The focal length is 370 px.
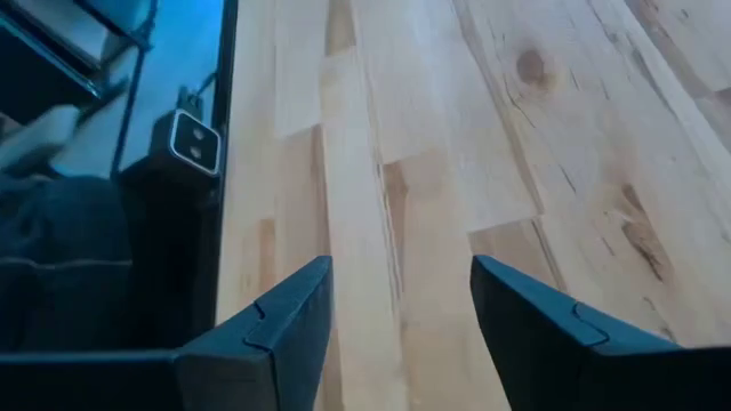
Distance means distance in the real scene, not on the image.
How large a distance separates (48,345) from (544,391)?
554mm

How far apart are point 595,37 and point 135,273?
0.555 m

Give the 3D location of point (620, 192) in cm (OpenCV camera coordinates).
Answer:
(13.1, -0.8, 19.4)

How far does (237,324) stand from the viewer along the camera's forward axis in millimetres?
65

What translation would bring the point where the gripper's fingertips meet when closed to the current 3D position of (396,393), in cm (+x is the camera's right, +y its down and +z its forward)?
(0.2, 8.2, 9.0)

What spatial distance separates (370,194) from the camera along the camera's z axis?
25.4 centimetres

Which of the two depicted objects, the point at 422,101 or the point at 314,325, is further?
the point at 422,101

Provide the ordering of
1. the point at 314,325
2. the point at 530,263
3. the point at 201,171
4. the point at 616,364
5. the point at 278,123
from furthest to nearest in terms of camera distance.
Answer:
the point at 278,123 → the point at 201,171 → the point at 530,263 → the point at 314,325 → the point at 616,364

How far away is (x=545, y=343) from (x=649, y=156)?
0.178m

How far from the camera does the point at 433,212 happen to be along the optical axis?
0.758ft

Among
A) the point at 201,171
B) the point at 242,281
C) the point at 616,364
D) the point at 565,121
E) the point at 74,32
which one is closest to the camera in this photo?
the point at 616,364

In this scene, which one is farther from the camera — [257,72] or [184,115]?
[257,72]

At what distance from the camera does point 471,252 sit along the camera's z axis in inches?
8.38

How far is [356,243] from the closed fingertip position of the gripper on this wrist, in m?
0.136

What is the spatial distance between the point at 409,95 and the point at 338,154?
6.9 centimetres

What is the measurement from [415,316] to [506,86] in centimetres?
16.1

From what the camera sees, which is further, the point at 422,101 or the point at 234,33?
the point at 234,33

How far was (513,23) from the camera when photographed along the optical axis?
263 mm

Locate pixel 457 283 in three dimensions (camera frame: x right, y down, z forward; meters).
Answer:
(0.048, 0.043, 0.209)

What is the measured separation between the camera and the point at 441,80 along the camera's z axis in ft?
0.879

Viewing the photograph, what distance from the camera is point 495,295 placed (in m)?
0.089

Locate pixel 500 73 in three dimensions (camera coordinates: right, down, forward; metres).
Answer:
(0.087, -0.091, 0.251)

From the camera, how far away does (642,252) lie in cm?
18.0

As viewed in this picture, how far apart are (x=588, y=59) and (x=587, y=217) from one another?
0.347ft

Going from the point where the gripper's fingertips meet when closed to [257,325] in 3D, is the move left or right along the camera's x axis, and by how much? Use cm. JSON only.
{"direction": "left", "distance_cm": 3.1}

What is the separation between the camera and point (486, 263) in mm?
98

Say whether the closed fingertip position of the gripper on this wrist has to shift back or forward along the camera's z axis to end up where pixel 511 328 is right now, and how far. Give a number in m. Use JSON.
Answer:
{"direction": "back", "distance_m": 0.027}
